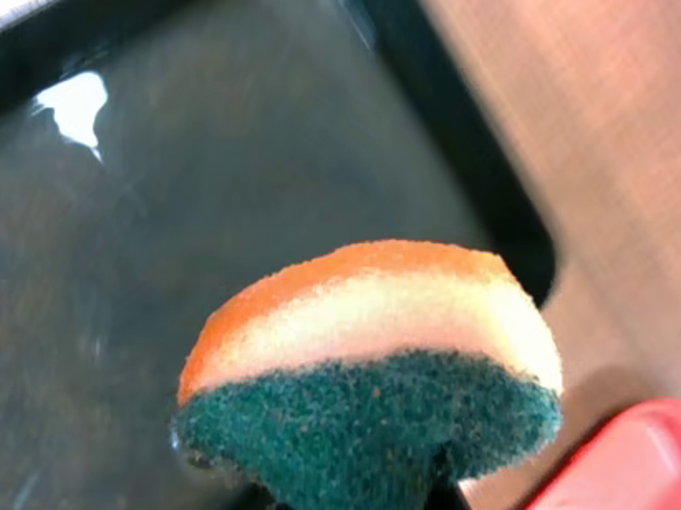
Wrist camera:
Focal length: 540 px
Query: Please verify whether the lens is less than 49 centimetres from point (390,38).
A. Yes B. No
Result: A
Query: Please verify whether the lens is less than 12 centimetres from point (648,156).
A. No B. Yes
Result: A
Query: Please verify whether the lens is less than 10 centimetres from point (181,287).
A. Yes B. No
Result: B
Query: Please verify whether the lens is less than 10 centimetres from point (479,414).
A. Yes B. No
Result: A
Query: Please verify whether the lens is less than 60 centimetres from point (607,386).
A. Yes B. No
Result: A
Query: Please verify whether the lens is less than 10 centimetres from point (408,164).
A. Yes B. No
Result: B
